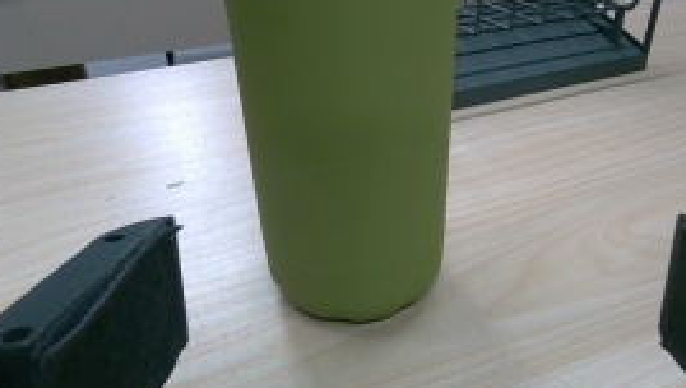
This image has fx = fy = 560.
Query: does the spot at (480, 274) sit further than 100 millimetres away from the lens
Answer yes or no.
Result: yes
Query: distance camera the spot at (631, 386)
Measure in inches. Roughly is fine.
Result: around 7 inches
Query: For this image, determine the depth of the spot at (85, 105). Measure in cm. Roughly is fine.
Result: around 40 centimetres
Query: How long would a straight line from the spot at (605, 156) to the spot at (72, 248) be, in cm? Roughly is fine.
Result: around 28 centimetres
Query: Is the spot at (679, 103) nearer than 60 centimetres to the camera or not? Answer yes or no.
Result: yes
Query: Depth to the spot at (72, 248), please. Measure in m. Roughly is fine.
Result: around 0.25 metres
